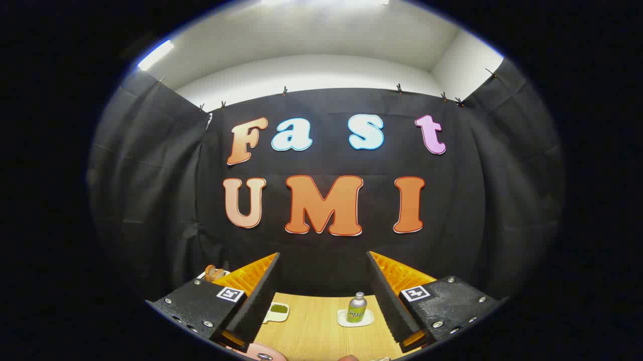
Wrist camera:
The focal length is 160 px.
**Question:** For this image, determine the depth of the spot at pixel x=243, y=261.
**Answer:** ~788 mm

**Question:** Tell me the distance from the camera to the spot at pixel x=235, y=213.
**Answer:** ~822 mm

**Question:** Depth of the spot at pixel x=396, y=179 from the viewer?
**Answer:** ~713 mm

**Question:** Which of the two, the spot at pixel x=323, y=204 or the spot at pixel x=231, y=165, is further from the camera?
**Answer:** the spot at pixel x=231, y=165

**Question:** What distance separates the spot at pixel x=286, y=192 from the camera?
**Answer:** ~784 mm

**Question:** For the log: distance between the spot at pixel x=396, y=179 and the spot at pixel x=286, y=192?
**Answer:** ~527 mm

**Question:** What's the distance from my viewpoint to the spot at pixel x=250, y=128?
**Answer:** ~876 mm

